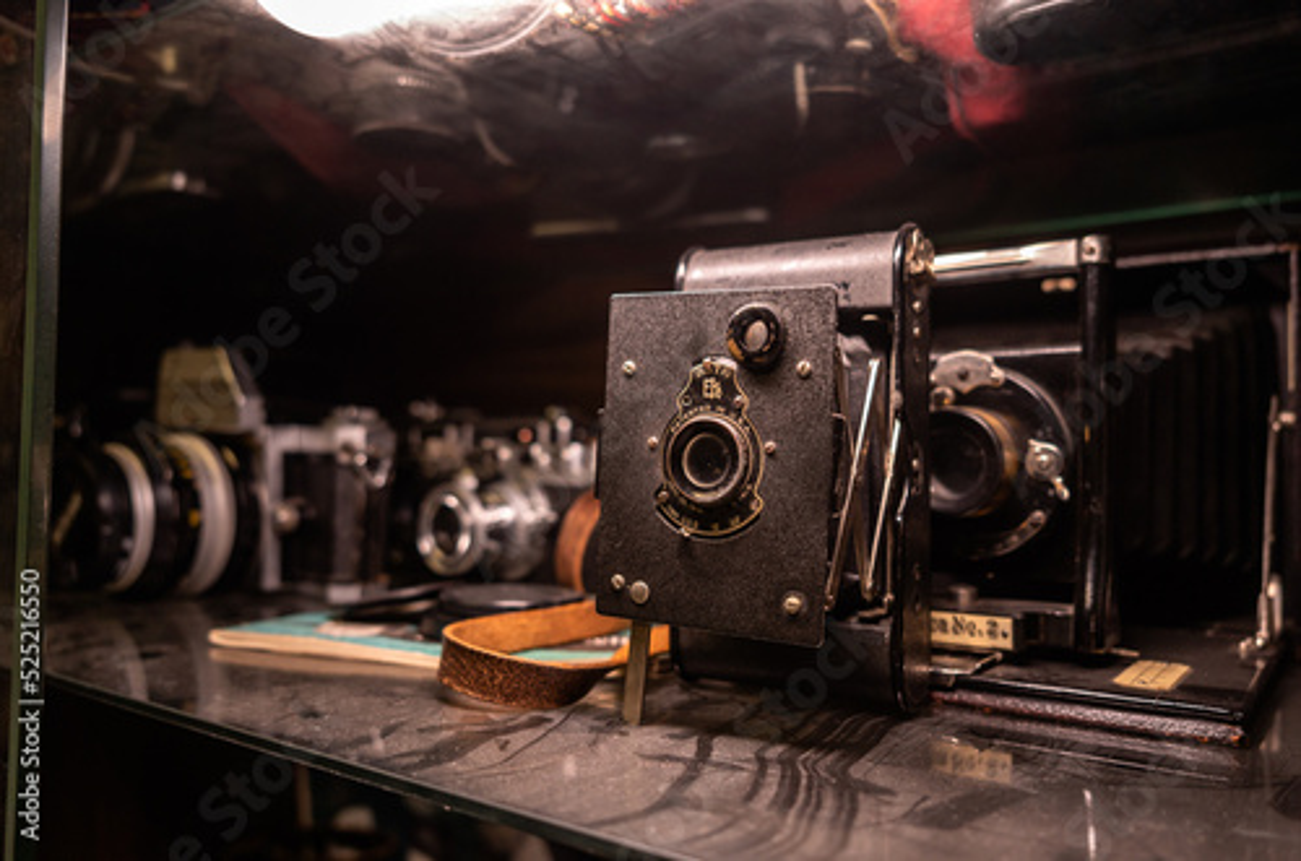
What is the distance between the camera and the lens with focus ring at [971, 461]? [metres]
around 0.460 m
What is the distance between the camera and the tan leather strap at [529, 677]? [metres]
around 0.399 m
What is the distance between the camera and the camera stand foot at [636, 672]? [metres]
around 0.392 m
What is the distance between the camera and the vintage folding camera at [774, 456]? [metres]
around 0.368 m
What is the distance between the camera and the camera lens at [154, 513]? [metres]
around 0.593 m
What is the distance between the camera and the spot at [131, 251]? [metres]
around 0.732 m
